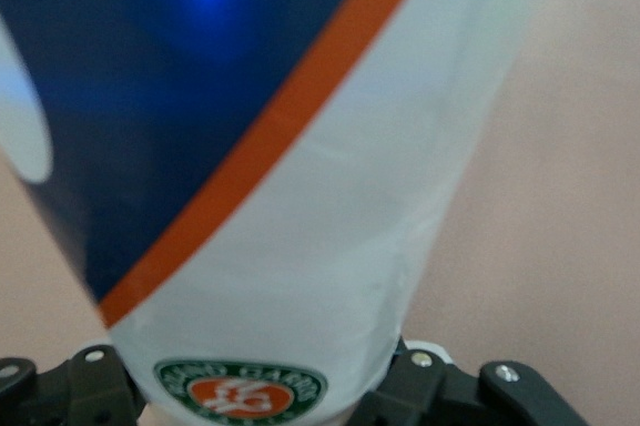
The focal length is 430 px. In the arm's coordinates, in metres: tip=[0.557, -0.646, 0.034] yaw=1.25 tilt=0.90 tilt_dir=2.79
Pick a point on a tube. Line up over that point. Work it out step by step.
Tube: at (301, 229)
Going straight down, the gripper lands at: (265, 328)
Offset right in the picture ≈ 0.010 m
Offset up in the picture ≈ -0.016 m, ignoring height (the point only appears above the landing spot because of the viewpoint)
Picture right, in the arm's axes = (cos(yaw), sin(yaw)) = (cos(1.25), sin(1.25)) = (0.315, 0.949)
Picture up, in the arm's axes = (-sin(yaw), cos(yaw)) = (-0.949, 0.315)
Move = offset right * picture right + offset up * picture up = 0.010 * (0.315, 0.949) + (-0.016) * (-0.949, 0.315) = (0.018, 0.004) m
Target = tip + move = (0.557, -0.646) + (0.018, 0.004) = (0.575, -0.642) m
Length of the move = sqrt(0.018^2 + 0.004^2) = 0.018 m
Lined up before the move (within 0.02 m)? 0.018 < 0.02, so yes
